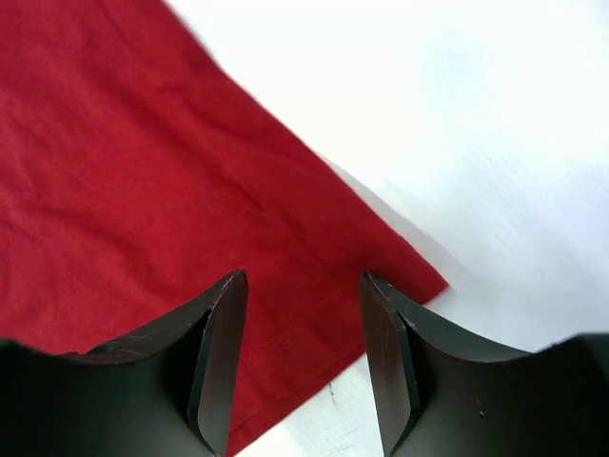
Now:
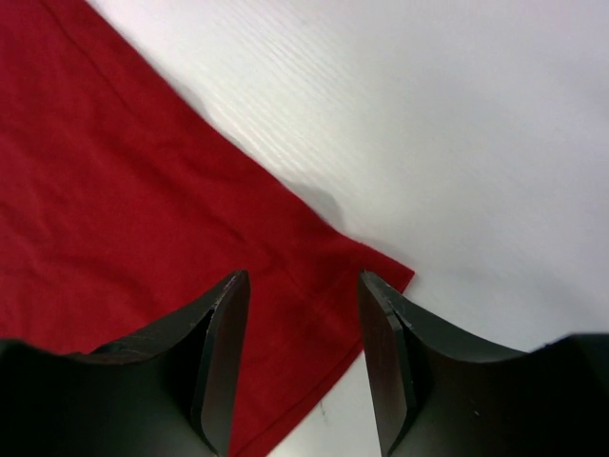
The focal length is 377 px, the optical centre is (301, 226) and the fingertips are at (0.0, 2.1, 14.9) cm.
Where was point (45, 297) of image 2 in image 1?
[25, 252]
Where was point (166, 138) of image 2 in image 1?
[172, 81]
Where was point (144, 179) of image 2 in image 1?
[143, 127]
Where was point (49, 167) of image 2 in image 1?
[29, 103]
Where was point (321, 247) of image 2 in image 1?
[352, 225]
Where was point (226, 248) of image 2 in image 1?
[239, 214]
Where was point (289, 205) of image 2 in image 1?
[317, 173]
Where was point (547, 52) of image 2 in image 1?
out of view
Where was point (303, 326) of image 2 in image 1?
[320, 304]
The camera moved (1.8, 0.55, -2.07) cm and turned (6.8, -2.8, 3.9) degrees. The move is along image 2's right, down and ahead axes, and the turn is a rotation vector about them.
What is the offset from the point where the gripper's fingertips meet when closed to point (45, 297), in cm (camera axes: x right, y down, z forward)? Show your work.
Same point in image 1: (25, 252)
Lens distortion: small
Without the rotation = (25, 252) rotated by (-6.8, 2.8, -3.9) degrees = (52, 314)
Disparity in y = 314 - 297 = 17 px
Pixels from centre = 314 - 226 = 88 px
Depth = (focal length · move down - pixels from centre · move ahead) / disparity = (377 · 0.55 - 88 · (-2.07)) / 17 = (207.35 - (-182.16)) / 17 = 389.51 / 17 = 22.9 cm
Right of the camera ≈ -15.8 cm
Down from the camera ≈ 4.4 cm
Offset = (right, down, depth) - fingertips = (-15.8, 4.4, 22.9) - (0.0, 2.1, 14.9) = (-15.8, 2.3, 8.0) cm
Is that point where the fingertips would close? no
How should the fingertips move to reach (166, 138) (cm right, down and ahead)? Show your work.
Same point in image 1: (172, 81)
Lens distortion: small
Without the rotation = (172, 81) rotated by (-6.8, 2.8, -3.9) degrees = (189, 140)
Disparity in x = 189 - 166 = 23 px
Pixels from centre = 189 - 301 = -112 px
Depth = (focal length · move right - pixels from centre · move ahead) / disparity = (377 · 1.8 - (-112) · (-2.07)) / 23 = (678.6 - 231.84) / 23 = 446.76 / 23 = 19.4 cm
Right of the camera = (x - centre x) · depth / focal length = (166 - 301) · 19.4 / 377 = -6.9 cm
Down from the camera = (y - centre y) · depth / focal length = (138 - 226) · 19.4 / 377 = -4.5 cm
Offset = (right, down, depth) - fingertips = (-6.9, -4.5, 19.4) - (0.0, 2.1, 14.9) = (-6.9, -6.6, 4.5) cm
Is that point where the fingertips would close? no
